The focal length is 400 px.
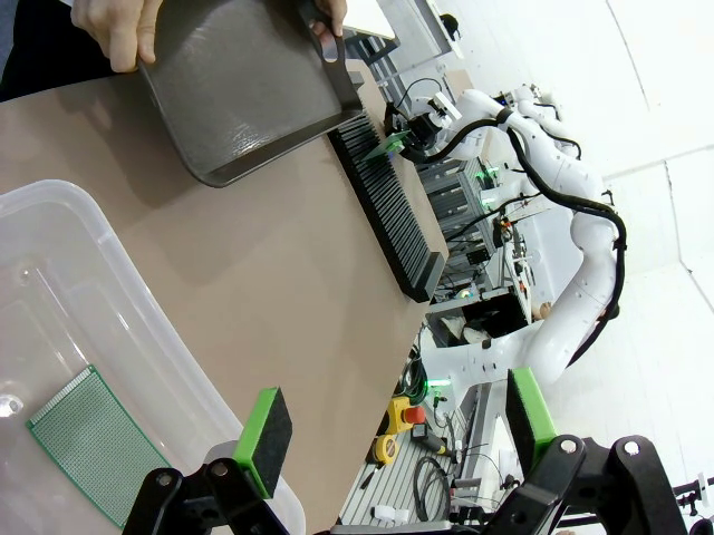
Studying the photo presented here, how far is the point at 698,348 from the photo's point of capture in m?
2.552

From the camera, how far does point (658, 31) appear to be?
8.707ft

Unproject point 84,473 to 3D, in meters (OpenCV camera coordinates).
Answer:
(-0.212, 0.156, 0.237)

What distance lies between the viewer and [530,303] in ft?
9.089

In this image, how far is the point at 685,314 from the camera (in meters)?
2.974

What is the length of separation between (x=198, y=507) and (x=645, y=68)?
4.579 metres

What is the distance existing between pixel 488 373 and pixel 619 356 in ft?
9.778

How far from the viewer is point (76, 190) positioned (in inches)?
7.91

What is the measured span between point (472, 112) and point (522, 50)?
11.175 feet

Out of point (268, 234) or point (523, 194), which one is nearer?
point (268, 234)

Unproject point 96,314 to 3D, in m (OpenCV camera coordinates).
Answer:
(-0.196, 0.031, 0.261)

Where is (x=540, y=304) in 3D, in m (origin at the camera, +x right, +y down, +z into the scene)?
(1.370, 0.233, 2.799)

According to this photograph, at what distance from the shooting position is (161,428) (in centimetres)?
31.0

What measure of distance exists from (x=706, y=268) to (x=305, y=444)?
15.960 feet

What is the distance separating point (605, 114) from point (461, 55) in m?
1.587

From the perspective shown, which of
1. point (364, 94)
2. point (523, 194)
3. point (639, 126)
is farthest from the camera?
point (639, 126)

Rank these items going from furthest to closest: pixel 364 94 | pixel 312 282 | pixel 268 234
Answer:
pixel 364 94 > pixel 312 282 > pixel 268 234

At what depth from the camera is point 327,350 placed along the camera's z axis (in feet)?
1.814

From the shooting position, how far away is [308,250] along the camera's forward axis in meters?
0.575

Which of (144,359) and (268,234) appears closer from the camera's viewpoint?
(144,359)

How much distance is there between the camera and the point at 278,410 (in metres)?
0.129

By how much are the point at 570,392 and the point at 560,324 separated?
273.5cm

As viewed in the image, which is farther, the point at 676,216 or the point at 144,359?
the point at 676,216
